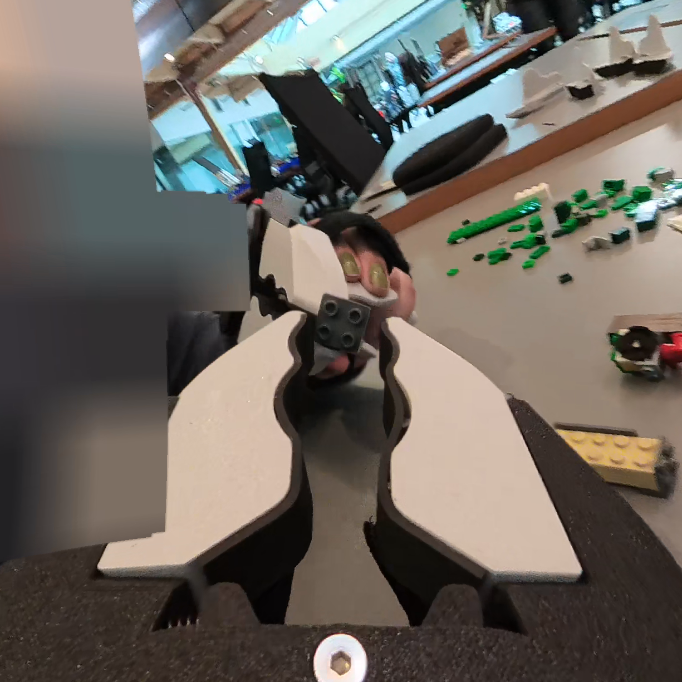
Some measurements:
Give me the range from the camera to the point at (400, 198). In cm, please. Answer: 68cm
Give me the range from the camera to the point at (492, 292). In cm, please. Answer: 35cm
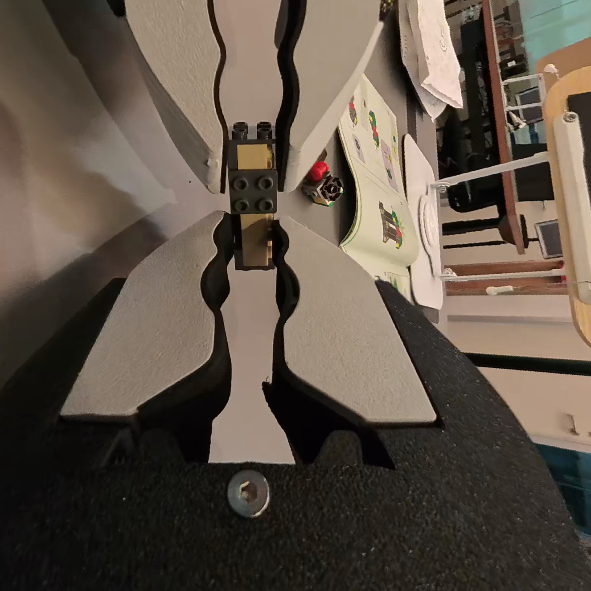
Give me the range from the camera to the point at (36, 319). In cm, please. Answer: 10cm
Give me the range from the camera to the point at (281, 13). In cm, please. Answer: 11cm
